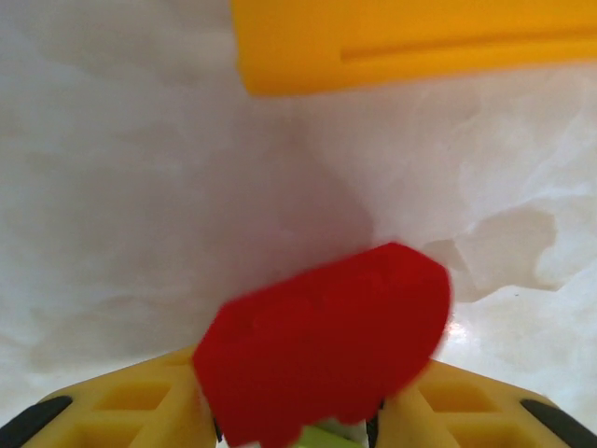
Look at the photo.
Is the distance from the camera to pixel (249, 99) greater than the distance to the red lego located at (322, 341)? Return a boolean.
True
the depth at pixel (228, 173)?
9.1 cm
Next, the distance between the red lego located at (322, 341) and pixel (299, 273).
3.4 cm
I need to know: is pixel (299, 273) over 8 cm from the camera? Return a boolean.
True
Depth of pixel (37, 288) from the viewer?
9.3 cm
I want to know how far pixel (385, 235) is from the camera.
10.0 cm
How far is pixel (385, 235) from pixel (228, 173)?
4.5 cm
